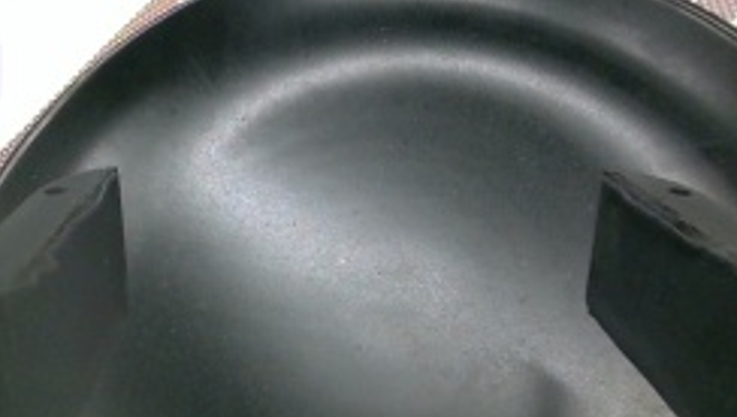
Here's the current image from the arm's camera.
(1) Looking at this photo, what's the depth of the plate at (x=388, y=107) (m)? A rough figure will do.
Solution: 0.18m
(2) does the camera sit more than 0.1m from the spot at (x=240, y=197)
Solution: yes
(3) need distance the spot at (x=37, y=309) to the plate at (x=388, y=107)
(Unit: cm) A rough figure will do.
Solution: 13cm
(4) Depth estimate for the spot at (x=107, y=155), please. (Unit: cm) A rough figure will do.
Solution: 18cm
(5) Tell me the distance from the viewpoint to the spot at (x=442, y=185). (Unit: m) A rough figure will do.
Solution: 0.17m
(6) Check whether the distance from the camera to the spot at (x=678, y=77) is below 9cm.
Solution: no
